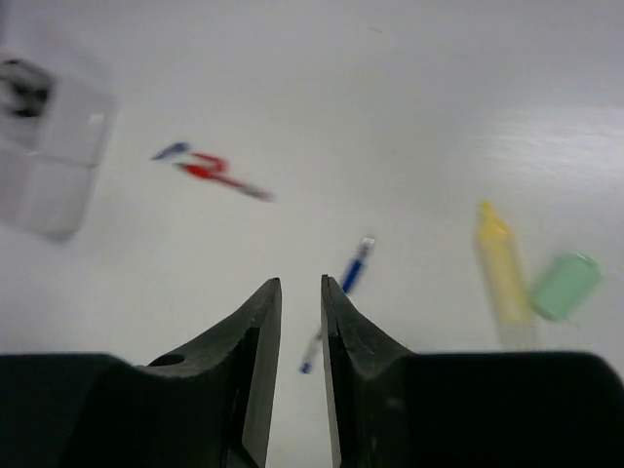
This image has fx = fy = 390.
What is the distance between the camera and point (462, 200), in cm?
28.6 cm
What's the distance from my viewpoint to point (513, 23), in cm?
27.2 cm
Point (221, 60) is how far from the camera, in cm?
39.7 cm
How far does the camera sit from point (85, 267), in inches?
19.6 in
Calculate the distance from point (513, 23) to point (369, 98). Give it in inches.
4.5 in
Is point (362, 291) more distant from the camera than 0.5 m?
no
